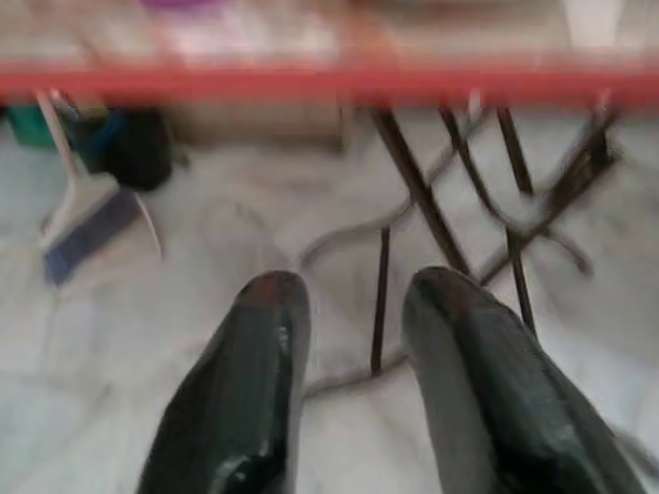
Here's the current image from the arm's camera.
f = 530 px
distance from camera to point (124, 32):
10.0in.
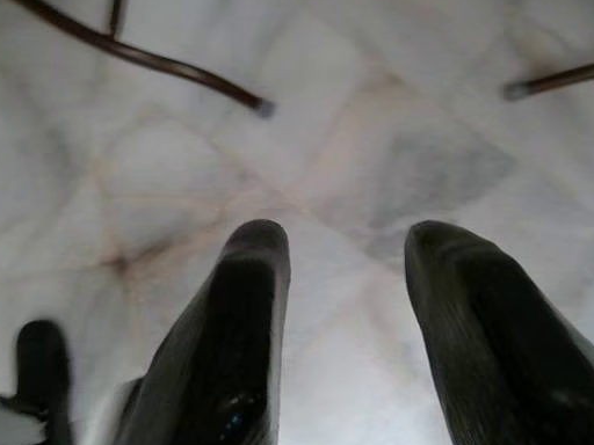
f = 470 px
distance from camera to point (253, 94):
28.2in.
